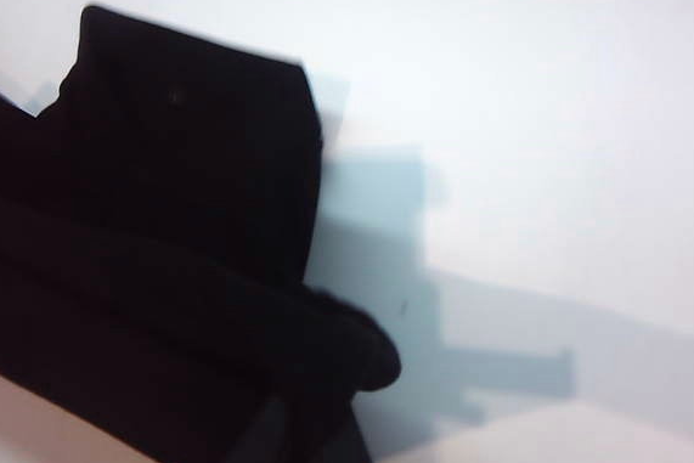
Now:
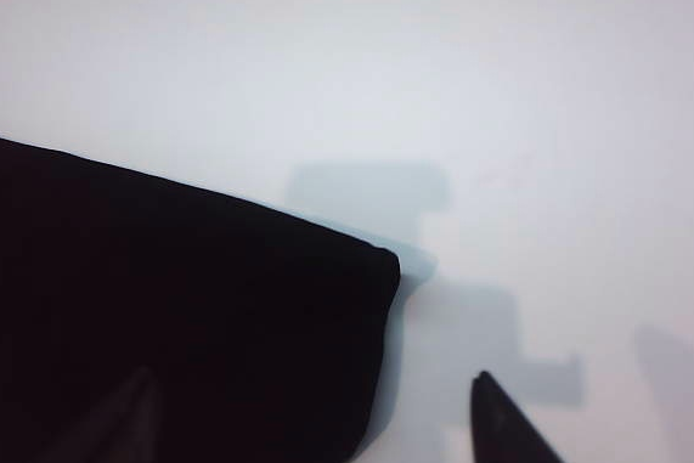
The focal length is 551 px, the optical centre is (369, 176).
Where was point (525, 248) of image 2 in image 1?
out of view
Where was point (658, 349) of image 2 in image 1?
out of view
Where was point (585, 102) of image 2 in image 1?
out of view
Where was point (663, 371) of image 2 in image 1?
out of view
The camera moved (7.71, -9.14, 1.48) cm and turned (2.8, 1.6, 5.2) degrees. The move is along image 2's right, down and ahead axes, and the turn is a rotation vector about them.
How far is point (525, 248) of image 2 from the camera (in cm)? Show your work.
Same point in image 1: out of view, so can't triangulate
Estimated depth: about 27.0 cm
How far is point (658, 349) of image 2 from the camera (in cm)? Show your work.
Same point in image 1: out of view, so can't triangulate
Estimated depth: about 23.9 cm
